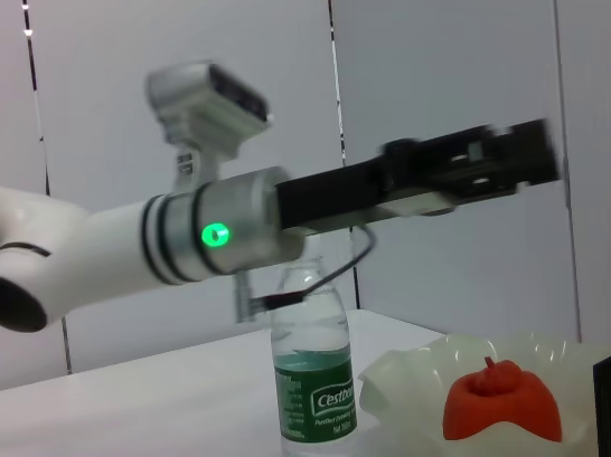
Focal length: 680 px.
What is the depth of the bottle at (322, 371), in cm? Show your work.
Actual size ≈ 5.7 cm
Edges: (275, 376), (350, 369)
Size in pixels = √((350 - 275)² + (376 - 369)²) = 75 px
Distance = focal length × actual size / size in pixels = 680 × 5.7 / 75 = 51.7 cm
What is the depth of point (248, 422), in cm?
63.6
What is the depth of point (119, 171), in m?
0.89
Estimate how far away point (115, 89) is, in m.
0.89
